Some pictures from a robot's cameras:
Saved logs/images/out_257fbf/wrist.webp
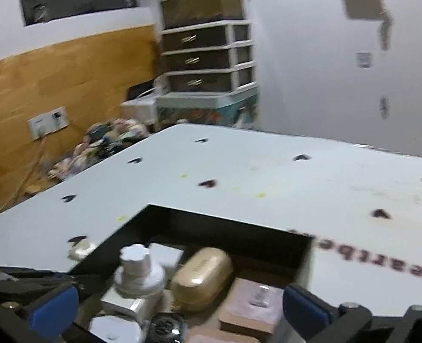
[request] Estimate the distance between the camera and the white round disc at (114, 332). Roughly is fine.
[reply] About 10 in.
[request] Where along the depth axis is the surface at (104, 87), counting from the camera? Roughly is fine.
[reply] About 52 in.
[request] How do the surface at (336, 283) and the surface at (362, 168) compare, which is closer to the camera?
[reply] The surface at (336, 283).
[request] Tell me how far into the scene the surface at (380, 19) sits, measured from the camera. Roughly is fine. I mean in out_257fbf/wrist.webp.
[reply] About 36 in.
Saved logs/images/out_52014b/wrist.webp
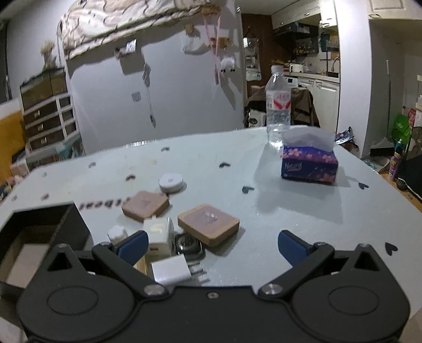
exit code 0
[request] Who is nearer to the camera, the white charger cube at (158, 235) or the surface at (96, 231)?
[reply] The white charger cube at (158, 235).
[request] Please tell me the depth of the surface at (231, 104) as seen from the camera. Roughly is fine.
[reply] About 46 in.
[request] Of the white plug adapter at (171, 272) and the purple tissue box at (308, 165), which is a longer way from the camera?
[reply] The purple tissue box.
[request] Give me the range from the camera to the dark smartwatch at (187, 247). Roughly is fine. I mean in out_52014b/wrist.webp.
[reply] About 10 in.
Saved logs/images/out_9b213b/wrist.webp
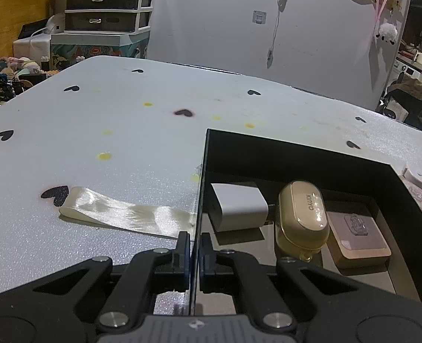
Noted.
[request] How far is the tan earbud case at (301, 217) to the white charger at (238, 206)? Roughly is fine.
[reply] About 2 in.
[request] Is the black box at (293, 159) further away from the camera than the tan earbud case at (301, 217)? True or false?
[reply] True.
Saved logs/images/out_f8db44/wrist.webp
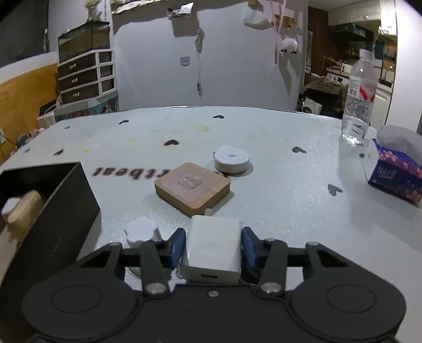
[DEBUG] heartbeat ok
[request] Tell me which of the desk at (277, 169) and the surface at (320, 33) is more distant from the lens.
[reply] The surface at (320, 33).
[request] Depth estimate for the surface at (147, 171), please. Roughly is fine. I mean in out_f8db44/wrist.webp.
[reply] About 11 in.
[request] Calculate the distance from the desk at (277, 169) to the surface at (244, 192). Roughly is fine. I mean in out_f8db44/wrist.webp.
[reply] About 3 in.
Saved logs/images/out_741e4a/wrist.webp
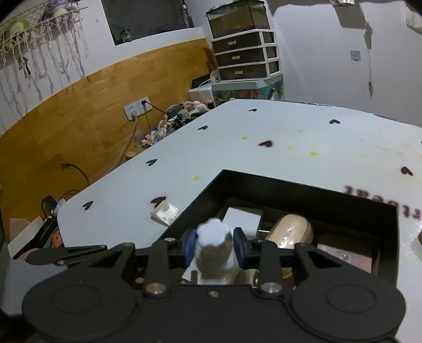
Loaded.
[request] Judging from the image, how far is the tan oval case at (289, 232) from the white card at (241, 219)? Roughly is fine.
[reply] About 2 in.
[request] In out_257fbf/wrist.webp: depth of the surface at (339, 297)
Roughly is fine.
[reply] About 11 in.
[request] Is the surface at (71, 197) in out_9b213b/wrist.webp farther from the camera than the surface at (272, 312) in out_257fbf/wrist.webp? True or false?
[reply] False.
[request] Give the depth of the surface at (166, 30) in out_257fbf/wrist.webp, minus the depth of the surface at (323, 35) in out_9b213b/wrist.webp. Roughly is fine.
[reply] 8 in.
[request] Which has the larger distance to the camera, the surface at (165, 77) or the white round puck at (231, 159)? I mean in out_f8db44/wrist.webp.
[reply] The surface at (165, 77).
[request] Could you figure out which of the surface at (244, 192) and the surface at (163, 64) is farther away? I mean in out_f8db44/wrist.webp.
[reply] The surface at (163, 64).
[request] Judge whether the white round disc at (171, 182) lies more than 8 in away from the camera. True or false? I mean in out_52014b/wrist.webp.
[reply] True.
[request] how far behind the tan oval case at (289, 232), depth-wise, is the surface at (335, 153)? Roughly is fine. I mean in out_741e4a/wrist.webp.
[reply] About 5 in.
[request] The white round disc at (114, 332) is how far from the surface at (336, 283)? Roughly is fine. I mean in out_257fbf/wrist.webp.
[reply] About 9 in.
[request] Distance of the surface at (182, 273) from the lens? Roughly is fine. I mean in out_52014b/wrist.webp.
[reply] About 8 in.
